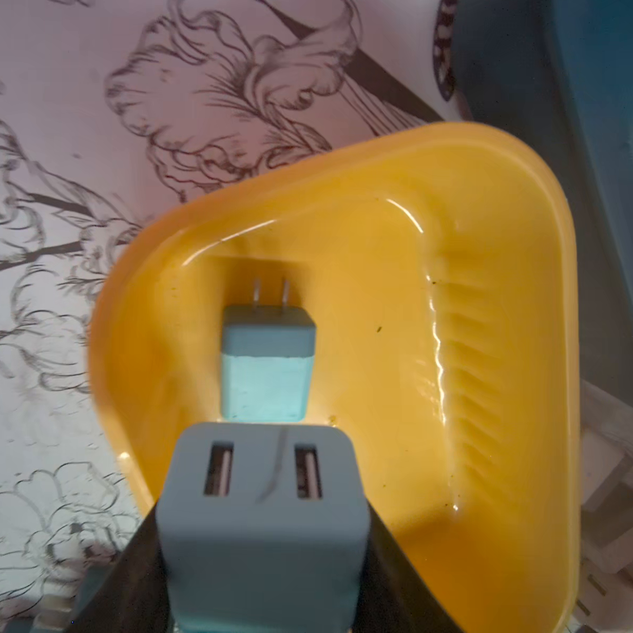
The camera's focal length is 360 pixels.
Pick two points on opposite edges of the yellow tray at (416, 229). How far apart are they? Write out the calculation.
Physical size ~ 17.1 cm
Edge pixels: (90, 378), (577, 378)
Size in the image = 577 - 90 = 487 px
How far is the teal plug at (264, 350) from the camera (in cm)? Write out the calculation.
Physical size ~ 4.1 cm
Edge pixels: (221, 350), (314, 352)
Size in the image = sqrt((314 - 221)**2 + (352 - 350)**2) = 93 px
Distance from the camera = focal length * physical size / size in the image = 360 * 4.1 / 93 = 15.9 cm
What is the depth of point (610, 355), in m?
0.162
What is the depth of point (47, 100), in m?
0.143
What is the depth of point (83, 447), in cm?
18.2
